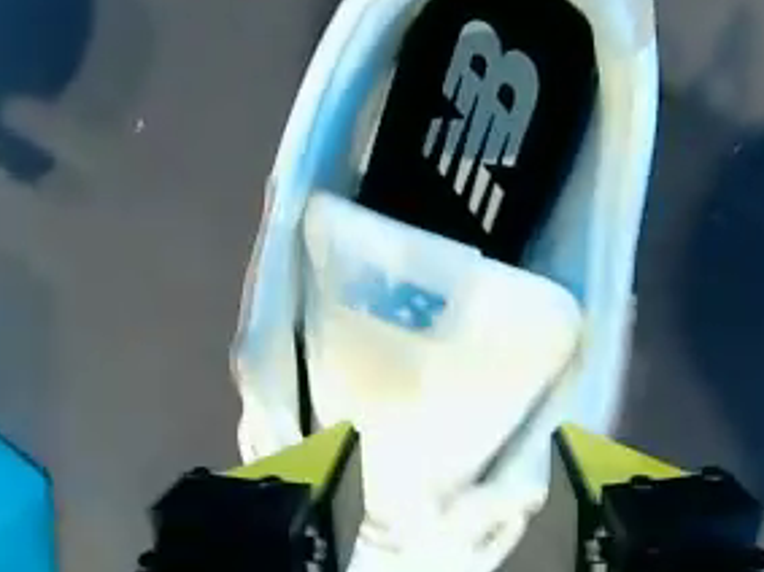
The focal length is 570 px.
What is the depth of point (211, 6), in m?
0.211
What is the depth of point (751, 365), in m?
0.220
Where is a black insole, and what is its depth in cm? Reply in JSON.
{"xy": [492, 95], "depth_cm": 16.7}
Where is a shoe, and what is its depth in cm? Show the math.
Position in the image: (438, 292)
Endpoints: (262, 221), (630, 290)
Apparent size = √((630 - 262)² + (290 - 221)²) = 374 px
True size ≈ 8.9 cm
Distance from the camera = focal length × true size / apparent size = 570 × 8.9 / 374 = 13.6 cm
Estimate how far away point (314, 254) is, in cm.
13.0
